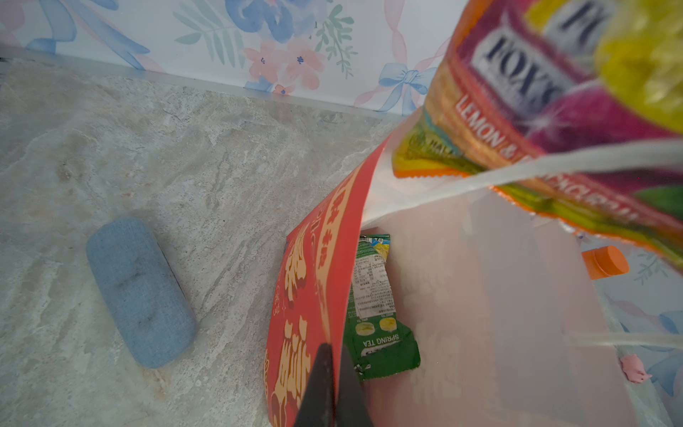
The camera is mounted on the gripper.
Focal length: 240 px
<question>What's the overall length of the blue fabric case seen at (136, 280), in mm?</question>
<answer>157</answer>
<question>Give me the depth of the blue fabric case seen at (136, 280). In mm, please.</question>
<answer>250</answer>
